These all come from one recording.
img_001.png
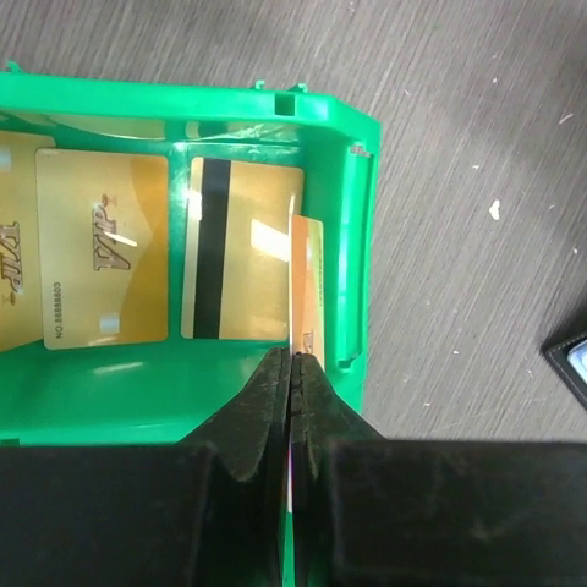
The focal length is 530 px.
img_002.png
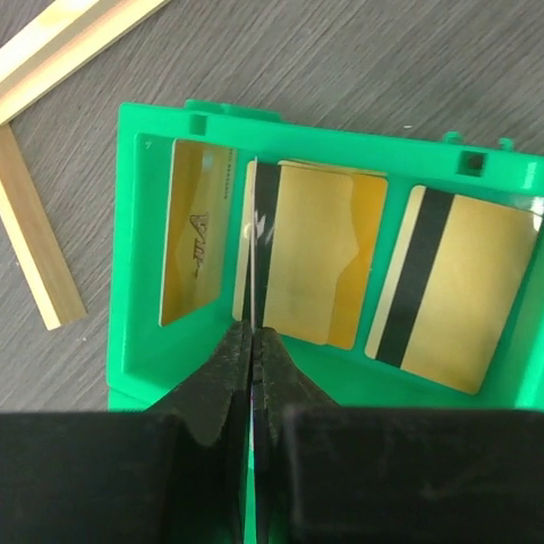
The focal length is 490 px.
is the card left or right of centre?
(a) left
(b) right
b
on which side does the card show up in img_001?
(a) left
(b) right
a
